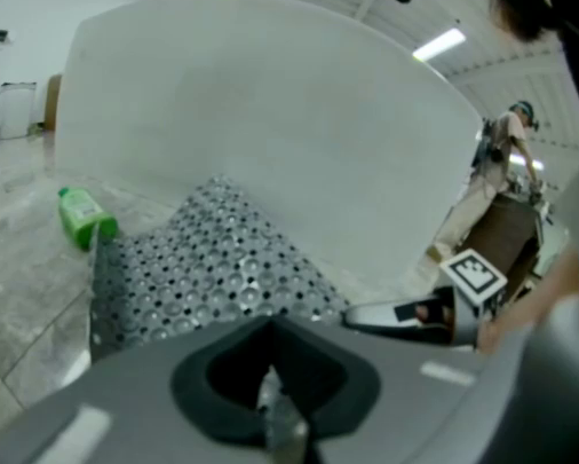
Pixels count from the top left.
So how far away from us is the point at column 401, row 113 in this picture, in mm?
Maybe 309 mm.
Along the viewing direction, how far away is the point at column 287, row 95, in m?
Depth: 0.295 m.
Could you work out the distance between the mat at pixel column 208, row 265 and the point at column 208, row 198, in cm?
I'd say 12.8 cm.
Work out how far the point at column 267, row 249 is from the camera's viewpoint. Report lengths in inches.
About 9.2 in from the camera.
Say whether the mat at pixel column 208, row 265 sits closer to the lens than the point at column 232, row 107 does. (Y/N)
Y
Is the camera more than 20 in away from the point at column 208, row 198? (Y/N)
N
